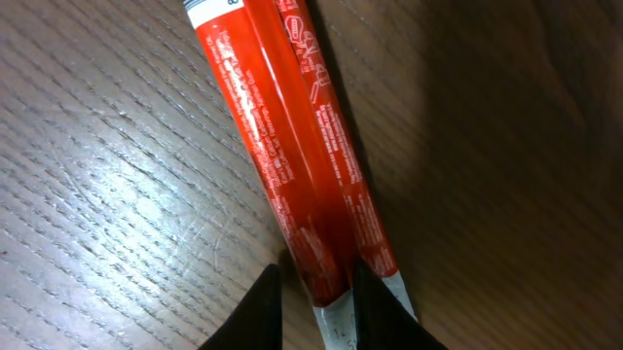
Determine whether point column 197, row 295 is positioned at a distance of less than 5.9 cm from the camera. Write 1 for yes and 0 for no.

0

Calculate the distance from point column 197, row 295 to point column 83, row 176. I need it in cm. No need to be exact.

5 cm or so.

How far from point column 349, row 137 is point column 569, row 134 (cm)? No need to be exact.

7 cm

